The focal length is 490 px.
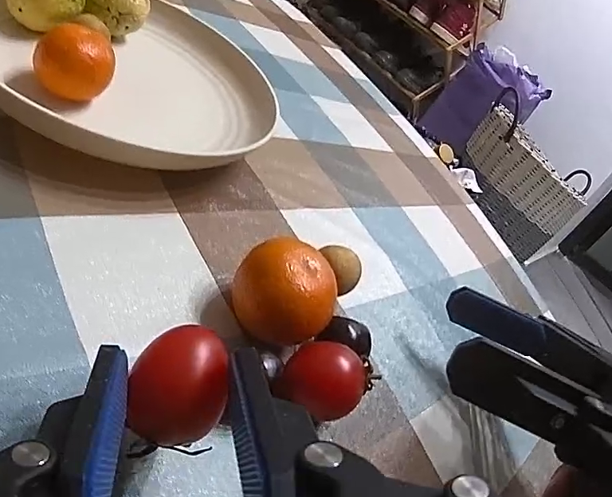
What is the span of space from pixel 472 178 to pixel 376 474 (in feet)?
3.55

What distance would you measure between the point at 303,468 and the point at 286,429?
0.01 metres

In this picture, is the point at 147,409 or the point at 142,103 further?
the point at 142,103

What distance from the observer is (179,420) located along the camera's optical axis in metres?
0.12

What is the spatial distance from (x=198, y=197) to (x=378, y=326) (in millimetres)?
113

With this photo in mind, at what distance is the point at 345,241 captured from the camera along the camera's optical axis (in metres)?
0.29

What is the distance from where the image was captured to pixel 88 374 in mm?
142

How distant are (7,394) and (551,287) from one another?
2166 millimetres

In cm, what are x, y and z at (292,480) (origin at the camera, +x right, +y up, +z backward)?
(-0.1, -4.1, -8.0)

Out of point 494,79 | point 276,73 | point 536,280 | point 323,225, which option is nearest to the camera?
point 323,225

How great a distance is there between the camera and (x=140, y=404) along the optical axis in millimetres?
120

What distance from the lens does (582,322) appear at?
194.4 centimetres

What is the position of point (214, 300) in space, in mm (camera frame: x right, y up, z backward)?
(-37, -21, -197)

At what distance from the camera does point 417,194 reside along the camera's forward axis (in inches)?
15.98

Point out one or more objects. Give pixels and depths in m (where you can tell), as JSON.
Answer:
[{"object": "large red tomato", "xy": [178, 394], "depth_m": 0.120}, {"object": "cream plate", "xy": [190, 118], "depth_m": 0.272}, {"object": "brown longan", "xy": [342, 267]}, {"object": "dark plum", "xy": [350, 337]}, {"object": "woven basket", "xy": [521, 174], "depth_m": 1.129}, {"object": "small tomato", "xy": [323, 381], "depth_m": 0.169}]

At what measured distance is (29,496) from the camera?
0.07 meters

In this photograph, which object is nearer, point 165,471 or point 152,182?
point 165,471

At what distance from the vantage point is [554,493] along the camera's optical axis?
0.648 feet
